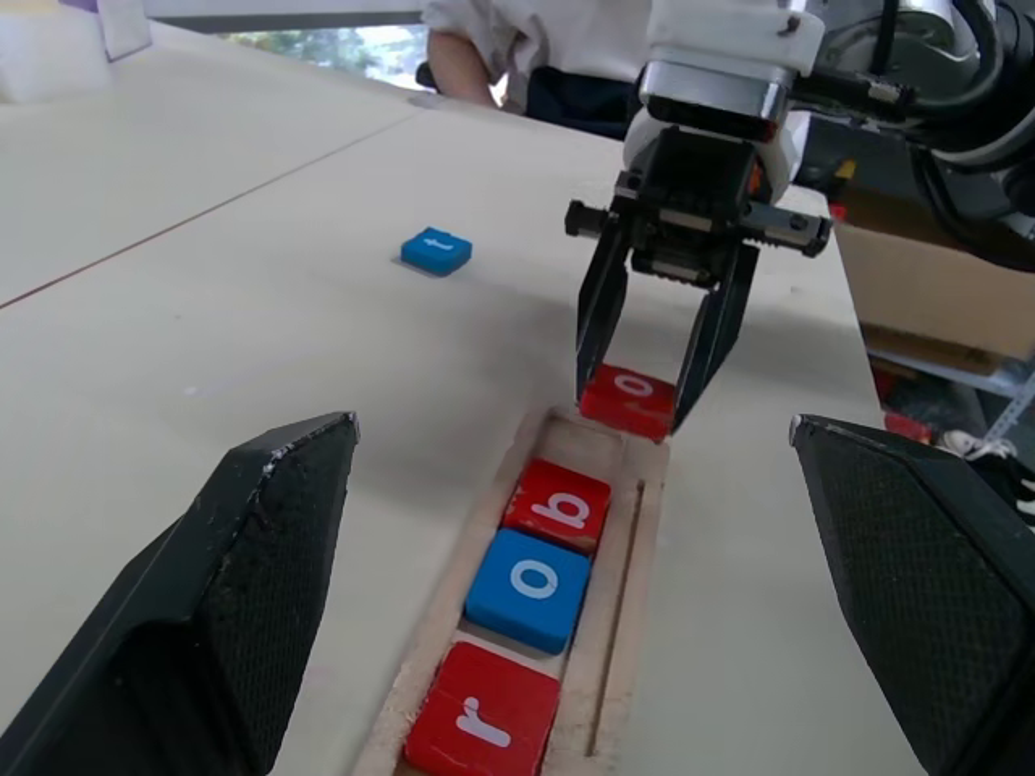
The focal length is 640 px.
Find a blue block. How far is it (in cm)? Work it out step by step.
Position in the image: (529, 582)
Edges: (479, 570), (580, 610)
Span in pixels = √((580 − 479)² + (610 − 570)²) = 109 px
Physical span ≈ 3.3 cm
Distance from the camera = focal length × physical span ÷ span in pixels = 640 × 3.3 ÷ 109 = 19.4 cm
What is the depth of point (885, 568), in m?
0.078
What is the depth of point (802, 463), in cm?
10.3
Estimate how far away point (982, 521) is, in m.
0.066
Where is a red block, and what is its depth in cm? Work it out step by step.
Position in the image: (482, 723)
Edges: (426, 699), (543, 749)
Span in pixels = √((543 − 426)² + (749 − 699)²) = 127 px
Physical span ≈ 3.2 cm
Distance from the camera = focal length × physical span ÷ span in pixels = 640 × 3.2 ÷ 127 = 16.1 cm
